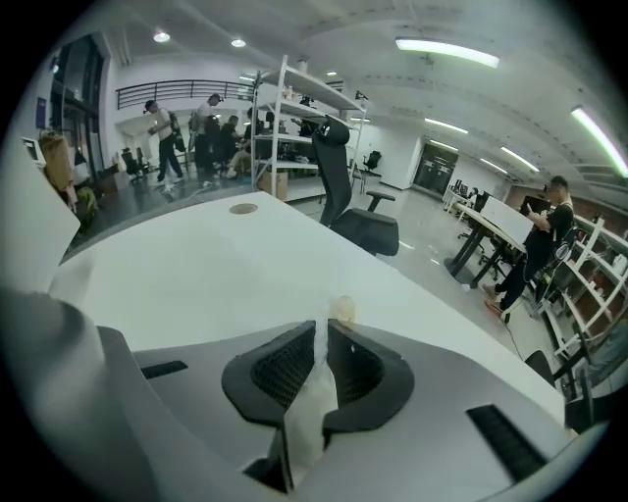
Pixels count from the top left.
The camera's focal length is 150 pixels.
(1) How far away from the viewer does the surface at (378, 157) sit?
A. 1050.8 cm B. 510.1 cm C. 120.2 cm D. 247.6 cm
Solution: B. 510.1 cm
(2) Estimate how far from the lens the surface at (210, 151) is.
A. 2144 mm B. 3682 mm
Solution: A. 2144 mm
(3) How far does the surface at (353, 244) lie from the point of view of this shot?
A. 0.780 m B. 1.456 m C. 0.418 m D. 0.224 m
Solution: D. 0.224 m
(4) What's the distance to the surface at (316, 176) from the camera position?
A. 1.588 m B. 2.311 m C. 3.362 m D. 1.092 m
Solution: C. 3.362 m
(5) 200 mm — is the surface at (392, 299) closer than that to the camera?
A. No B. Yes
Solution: B. Yes
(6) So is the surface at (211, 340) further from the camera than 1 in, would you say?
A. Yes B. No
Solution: A. Yes
